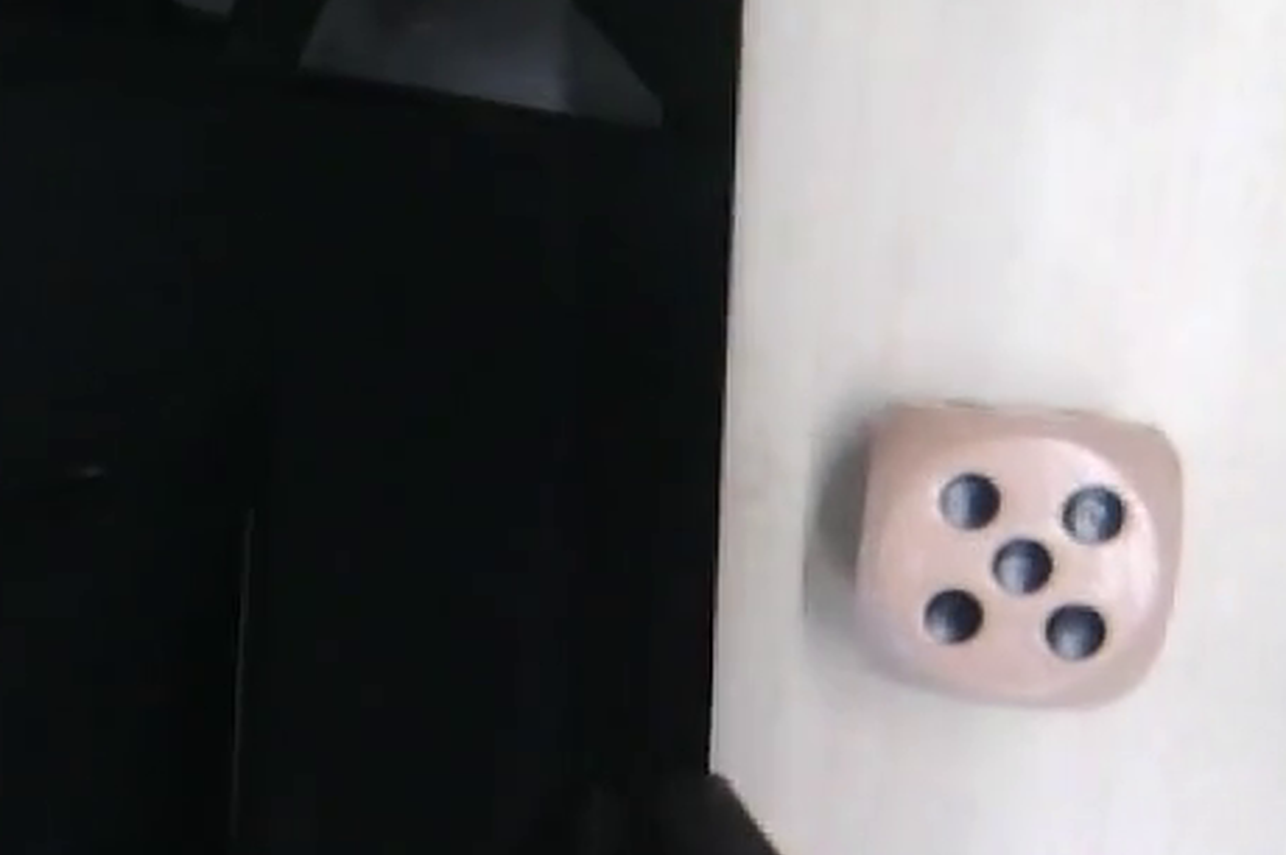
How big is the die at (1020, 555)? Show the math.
Actual size ≈ 2.9 cm
Opposite edges: (863, 540), (1174, 571)
Size in the image = √((1174 − 863)² + (571 − 540)²) = 313 px
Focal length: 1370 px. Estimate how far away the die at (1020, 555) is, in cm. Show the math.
Distance = focal length × actual size ÷ size in the image = 1370 × 2.9 ÷ 313 = 12.7 cm
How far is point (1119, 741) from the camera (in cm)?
16.2
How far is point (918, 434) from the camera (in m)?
0.139
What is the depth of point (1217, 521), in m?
0.157
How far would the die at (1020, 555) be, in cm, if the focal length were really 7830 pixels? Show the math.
Distance = focal length × actual size ÷ size in the image = 7830 × 2.9 ÷ 313 = 72.5 cm
